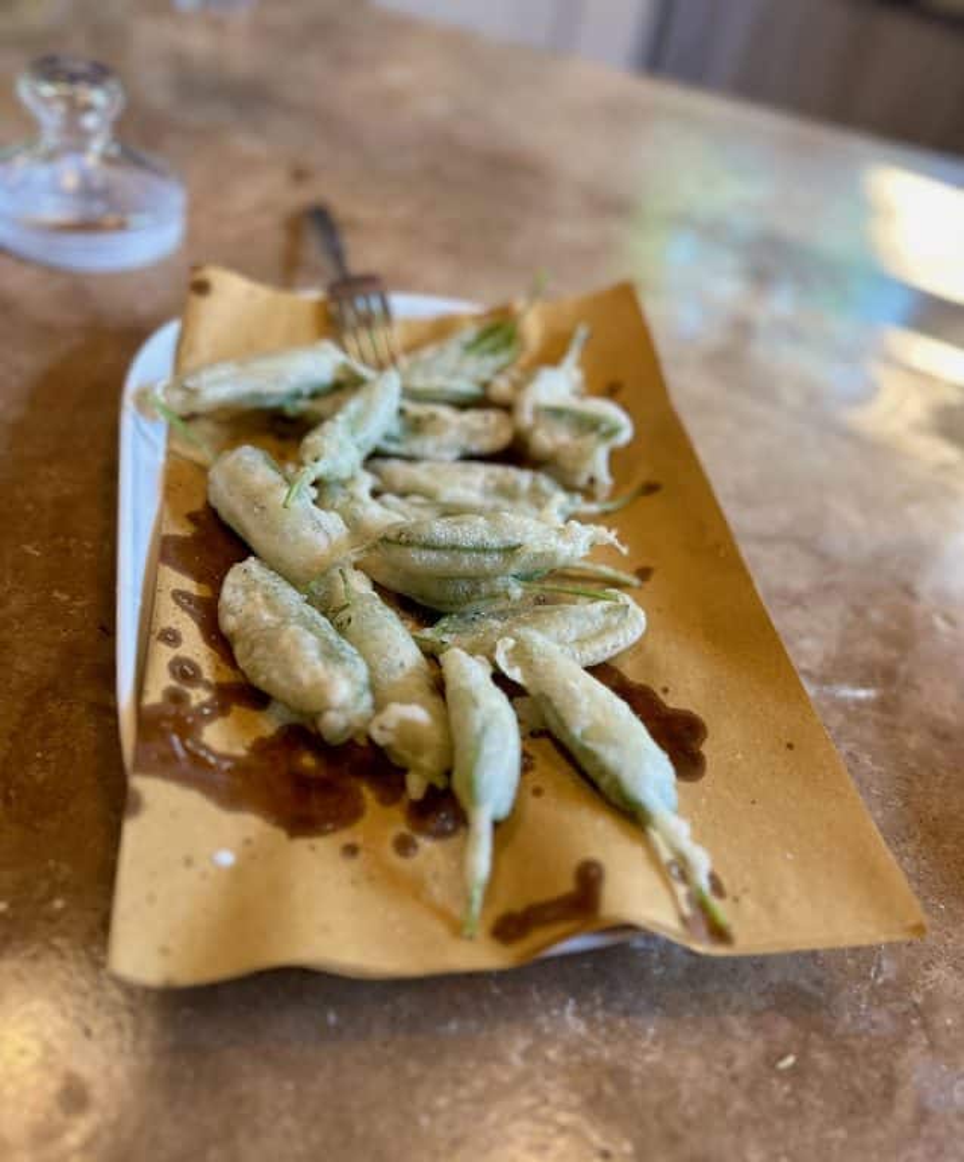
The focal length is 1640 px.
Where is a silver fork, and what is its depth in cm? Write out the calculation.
Position in the image: (356, 300)
Opposite edges: (317, 206), (383, 366)
Apparent size = √((383 − 317)² + (366 − 206)²) = 173 px
Actual size ≈ 6.6 cm
Depth = focal length × actual size / apparent size = 1640 × 6.6 / 173 = 62.6 cm
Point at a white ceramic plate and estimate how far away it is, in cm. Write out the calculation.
Position in the image: (149, 513)
Opposite edges: (130, 368), (548, 953)
Apparent size = √((548 − 130)² + (953 − 368)²) = 719 px
Actual size ≈ 22.3 cm
Depth = focal length × actual size / apparent size = 1640 × 22.3 / 719 = 50.9 cm
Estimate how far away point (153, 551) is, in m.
0.492
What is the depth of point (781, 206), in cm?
85.3
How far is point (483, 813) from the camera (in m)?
0.421
